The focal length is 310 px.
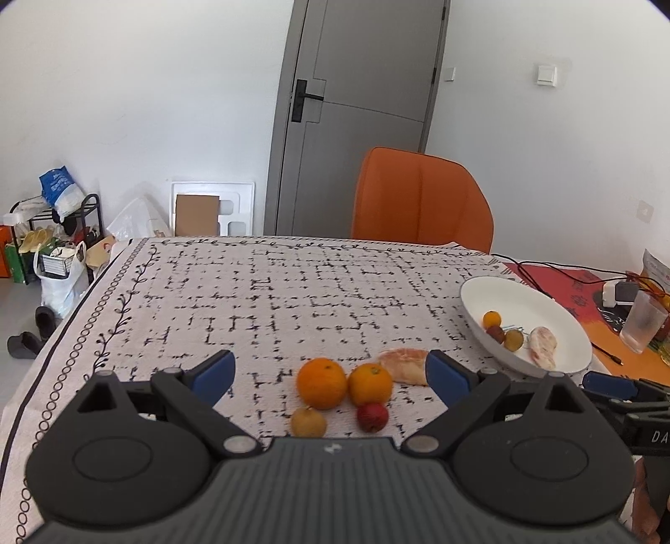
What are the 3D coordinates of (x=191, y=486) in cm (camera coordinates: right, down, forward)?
(-2.6, 3.8, 4.4)

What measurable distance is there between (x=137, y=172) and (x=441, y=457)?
184.1 cm

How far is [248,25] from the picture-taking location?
1.152 metres

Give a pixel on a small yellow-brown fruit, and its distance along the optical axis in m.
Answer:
[309, 422], 0.204 m

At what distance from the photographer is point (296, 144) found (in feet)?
5.092

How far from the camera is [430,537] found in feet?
0.114

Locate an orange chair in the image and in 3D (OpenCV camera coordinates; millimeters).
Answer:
(421,197), at (259, -238, 861)

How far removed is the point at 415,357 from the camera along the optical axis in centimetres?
28.3

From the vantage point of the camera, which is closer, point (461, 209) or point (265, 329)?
point (265, 329)

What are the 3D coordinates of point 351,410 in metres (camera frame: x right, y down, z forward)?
(0.016, 0.109, 0.242)

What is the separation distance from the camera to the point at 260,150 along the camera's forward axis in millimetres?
1530

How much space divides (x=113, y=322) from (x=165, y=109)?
59.56 inches

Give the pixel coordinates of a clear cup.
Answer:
[643,322]

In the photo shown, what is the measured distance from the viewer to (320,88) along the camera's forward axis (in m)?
1.420

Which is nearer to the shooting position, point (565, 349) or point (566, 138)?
point (565, 349)

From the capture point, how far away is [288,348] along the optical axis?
28.9cm

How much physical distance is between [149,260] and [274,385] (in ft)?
0.908

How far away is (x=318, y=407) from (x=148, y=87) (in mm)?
1740

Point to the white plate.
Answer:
(557, 322)

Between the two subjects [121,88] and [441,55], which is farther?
[441,55]

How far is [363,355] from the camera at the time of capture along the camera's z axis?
11.93 inches

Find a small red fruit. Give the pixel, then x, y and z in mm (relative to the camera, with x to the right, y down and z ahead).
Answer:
(372,416), at (30, 104, 219)
